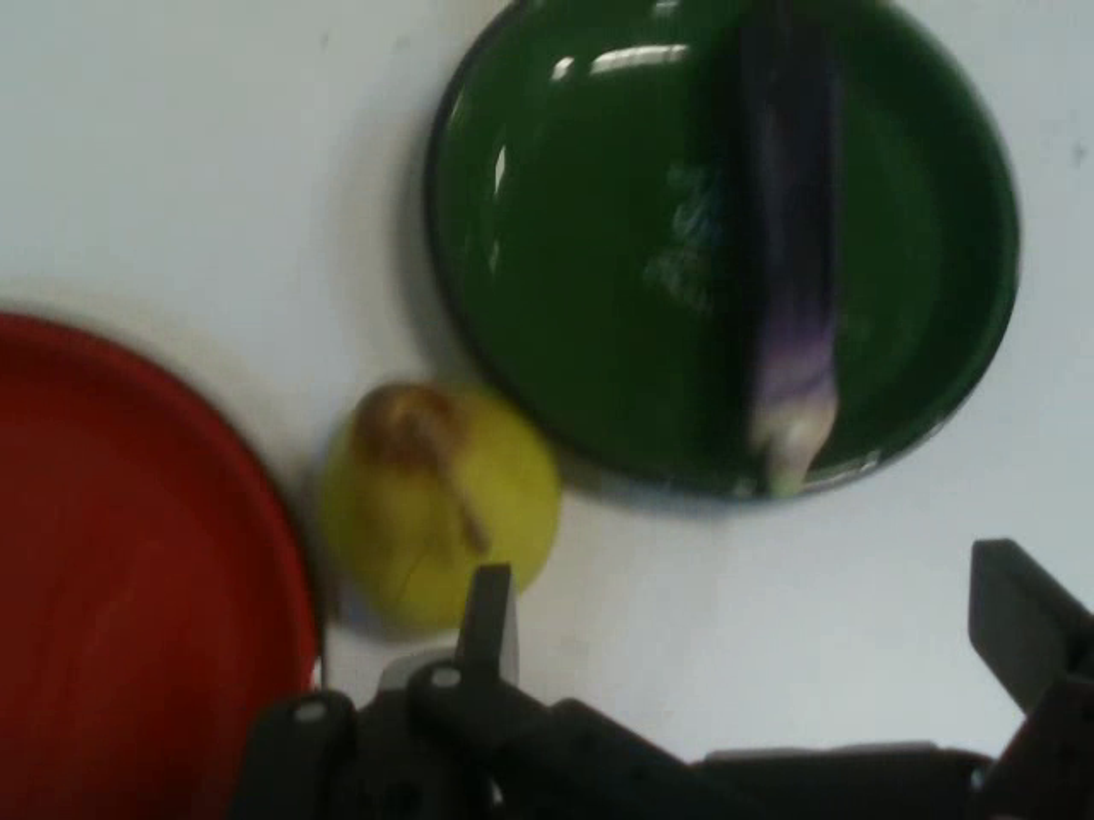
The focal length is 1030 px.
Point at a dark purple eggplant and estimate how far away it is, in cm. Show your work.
Pixel: (788, 60)
Endpoints: (758, 249), (839, 247)
Size in pixels = √((839 − 758)² + (249 − 247)²) = 81 px
Actual size ≈ 2.9 cm
Distance = focal length × actual size ÷ size in pixels = 1030 × 2.9 ÷ 81 = 36.9 cm
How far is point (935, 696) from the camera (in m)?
0.365
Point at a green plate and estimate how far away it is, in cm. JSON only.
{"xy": [587, 209], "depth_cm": 40.4}
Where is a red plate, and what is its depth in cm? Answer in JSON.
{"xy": [158, 619], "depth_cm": 34.0}
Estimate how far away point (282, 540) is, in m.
0.328
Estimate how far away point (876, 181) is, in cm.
42.3
